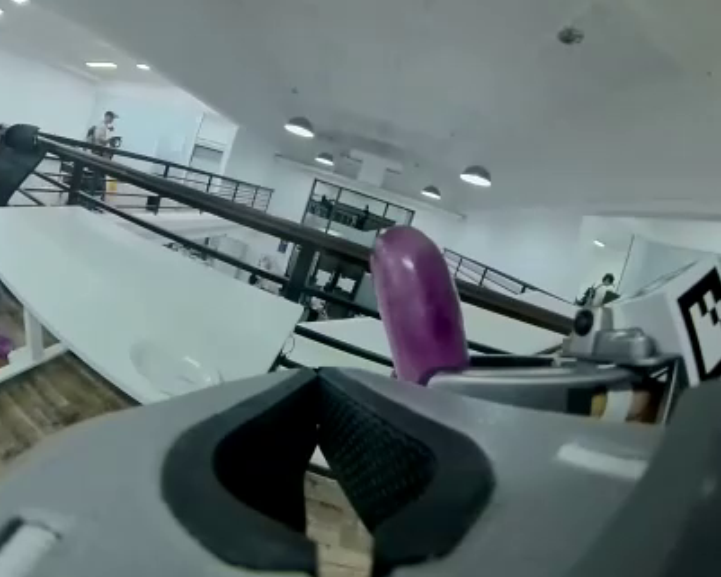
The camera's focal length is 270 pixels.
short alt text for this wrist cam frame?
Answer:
Gripper view of a tilted indoor room
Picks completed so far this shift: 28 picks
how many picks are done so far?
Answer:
28 picks
distance from camera to the point at (178, 365) in centimetres? Roughly is fine. Leave out the unit.
Answer:
45
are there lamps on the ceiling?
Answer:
Yes, several lamps are on the ceiling.
Is point (195, 358) further away from the camera than point (117, 27)?
Answer:
Nope
What is the direct line distance between point (110, 367) and point (119, 286) in centimetres? Roughly is fine. Leave out the unit.
Answer:
33
Depth of point (477, 171) from the viewer in centimetres? Roughly is fine. Leave out the unit.
Answer:
412
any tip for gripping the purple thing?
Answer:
Grip gently around its middle
